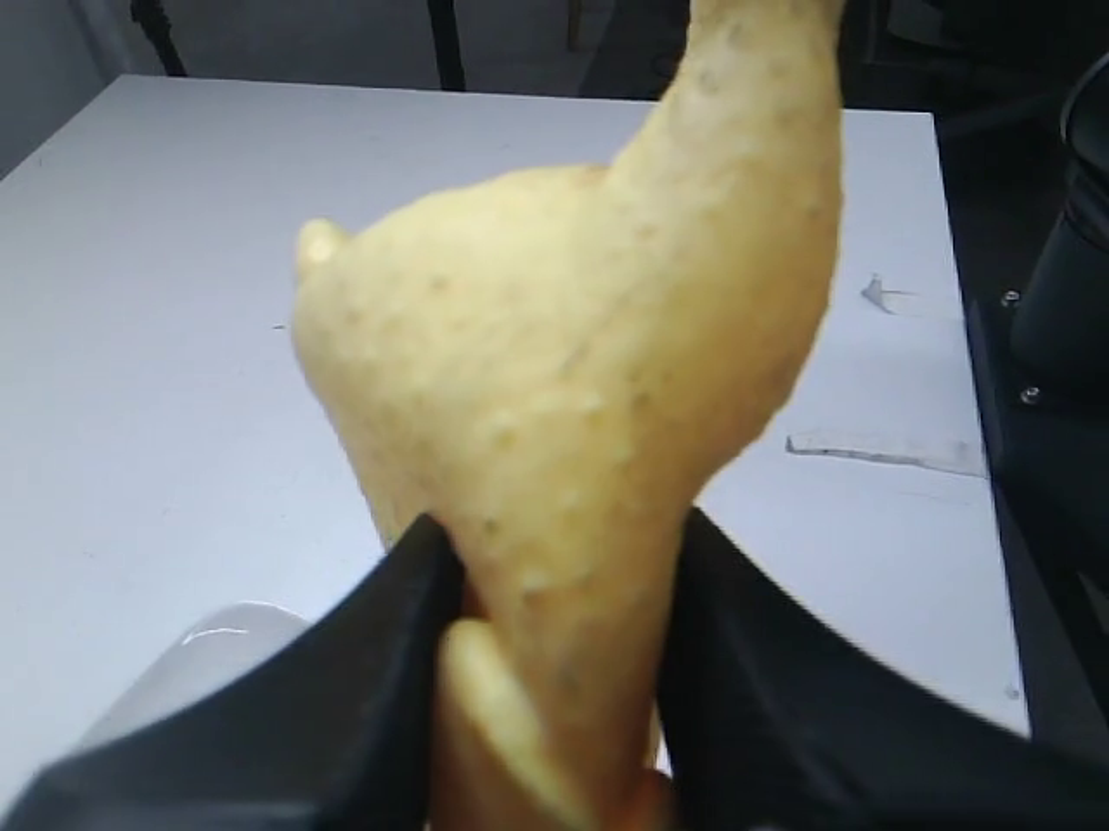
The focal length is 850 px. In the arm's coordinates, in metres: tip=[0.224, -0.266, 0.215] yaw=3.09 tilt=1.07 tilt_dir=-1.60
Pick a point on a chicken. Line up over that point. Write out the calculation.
Chicken: at (588, 381)
Where the gripper would land: (562, 604)
Offset right in the image ~ 0.003 m
Offset up in the image ~ 0.007 m
Image right, in the arm's axes = (cos(yaw), sin(yaw)) = (cos(3.09), sin(3.09)) = (-0.999, 0.052)
Image up, in the arm's axes = (-sin(yaw), cos(yaw)) = (-0.052, -0.999)
Move = offset right * image right + offset up * image up = 0.003 * (-0.999, 0.052) + 0.007 * (-0.052, -0.999) = (-0.003, -0.007) m
New position = tip + move = (0.224, -0.266) + (-0.003, -0.007) = (0.221, -0.273) m
Distance to move = sqrt((-0.003)**2 + (-0.007)**2) = 0.008 m
Lined up before the move (within 0.02 m)? 0.008 < 0.02, so yes
